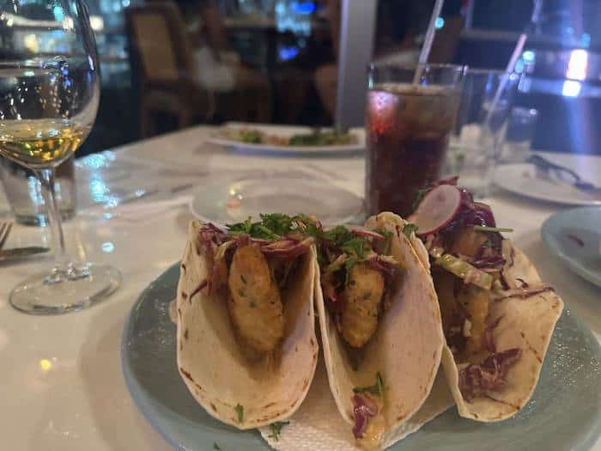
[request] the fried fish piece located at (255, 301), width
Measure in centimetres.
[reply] 3 cm
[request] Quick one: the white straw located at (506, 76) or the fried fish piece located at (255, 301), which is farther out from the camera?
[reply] the white straw
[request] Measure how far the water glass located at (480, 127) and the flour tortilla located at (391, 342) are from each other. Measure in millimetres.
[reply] 418 mm
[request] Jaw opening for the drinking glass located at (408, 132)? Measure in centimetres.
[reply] 8 cm
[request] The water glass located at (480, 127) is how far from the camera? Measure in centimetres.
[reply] 79 cm
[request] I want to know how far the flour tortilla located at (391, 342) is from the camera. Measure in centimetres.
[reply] 45 cm
